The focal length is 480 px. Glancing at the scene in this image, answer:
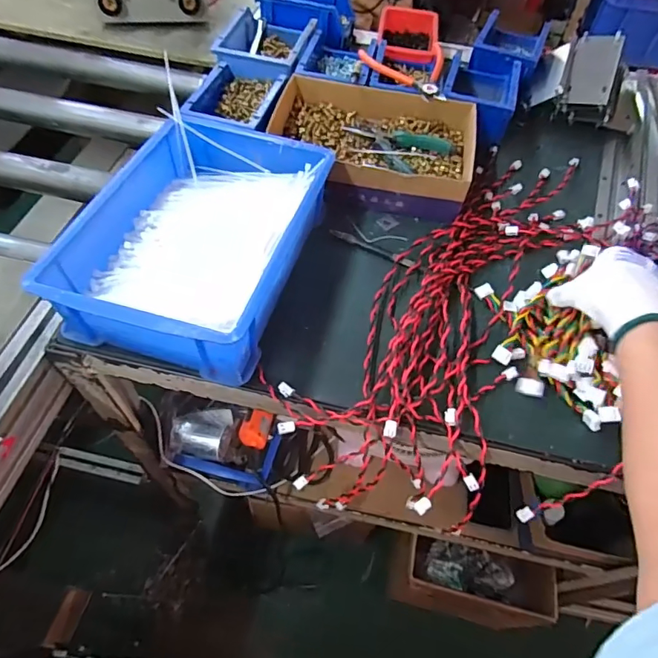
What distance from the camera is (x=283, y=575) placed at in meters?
1.06

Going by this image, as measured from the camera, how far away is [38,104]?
769 mm

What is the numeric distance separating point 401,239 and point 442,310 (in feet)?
0.42

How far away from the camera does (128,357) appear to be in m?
0.48

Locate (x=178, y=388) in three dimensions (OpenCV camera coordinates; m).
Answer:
(-0.153, 0.061, 0.487)

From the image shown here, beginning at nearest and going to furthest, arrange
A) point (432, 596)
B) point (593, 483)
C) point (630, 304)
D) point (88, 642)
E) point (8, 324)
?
point (630, 304) < point (593, 483) < point (8, 324) < point (432, 596) < point (88, 642)

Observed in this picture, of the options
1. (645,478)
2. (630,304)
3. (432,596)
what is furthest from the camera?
(432,596)

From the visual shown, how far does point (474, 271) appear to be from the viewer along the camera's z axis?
1.882 feet

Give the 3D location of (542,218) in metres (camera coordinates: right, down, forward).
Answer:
(0.281, -0.145, 0.628)

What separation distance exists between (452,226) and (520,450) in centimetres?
28.5

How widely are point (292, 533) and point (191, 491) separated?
0.842 feet

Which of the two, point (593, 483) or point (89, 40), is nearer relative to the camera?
point (593, 483)

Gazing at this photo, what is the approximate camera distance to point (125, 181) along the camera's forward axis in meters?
0.51

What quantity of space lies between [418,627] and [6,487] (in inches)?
34.28

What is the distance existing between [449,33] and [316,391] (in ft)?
6.07

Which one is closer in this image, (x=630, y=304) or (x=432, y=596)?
(x=630, y=304)

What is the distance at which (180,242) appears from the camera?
0.52 metres

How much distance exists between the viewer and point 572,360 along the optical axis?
1.533 ft

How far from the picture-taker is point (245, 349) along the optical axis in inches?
17.70

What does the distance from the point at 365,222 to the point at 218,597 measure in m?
0.88

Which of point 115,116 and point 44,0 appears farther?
point 44,0

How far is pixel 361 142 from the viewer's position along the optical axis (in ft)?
2.21

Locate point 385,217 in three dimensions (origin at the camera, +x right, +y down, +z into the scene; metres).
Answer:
(0.073, -0.143, 0.616)
